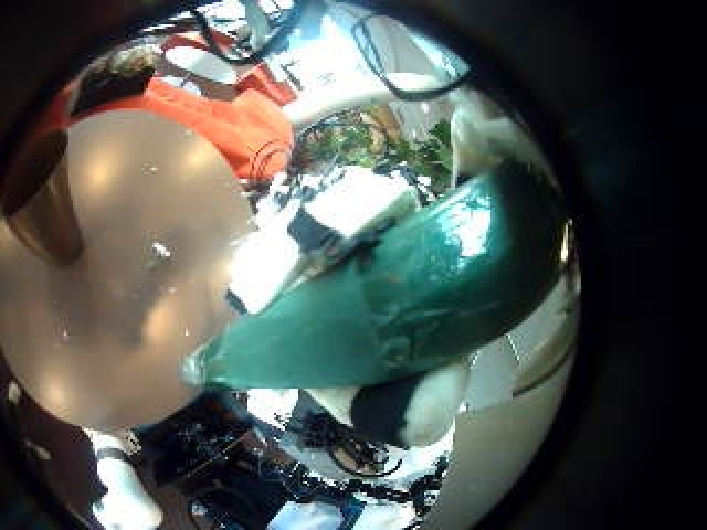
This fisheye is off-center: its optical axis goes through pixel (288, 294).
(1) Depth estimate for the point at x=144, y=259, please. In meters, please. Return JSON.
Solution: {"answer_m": 0.305}
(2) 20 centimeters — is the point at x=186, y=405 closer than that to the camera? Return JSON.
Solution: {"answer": false}
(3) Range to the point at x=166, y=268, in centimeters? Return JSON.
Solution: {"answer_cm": 35.2}
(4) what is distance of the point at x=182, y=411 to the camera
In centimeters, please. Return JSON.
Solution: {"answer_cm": 37.8}
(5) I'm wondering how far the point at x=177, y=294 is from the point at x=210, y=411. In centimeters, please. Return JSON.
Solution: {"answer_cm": 41.1}
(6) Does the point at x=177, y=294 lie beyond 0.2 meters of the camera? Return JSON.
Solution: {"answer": true}
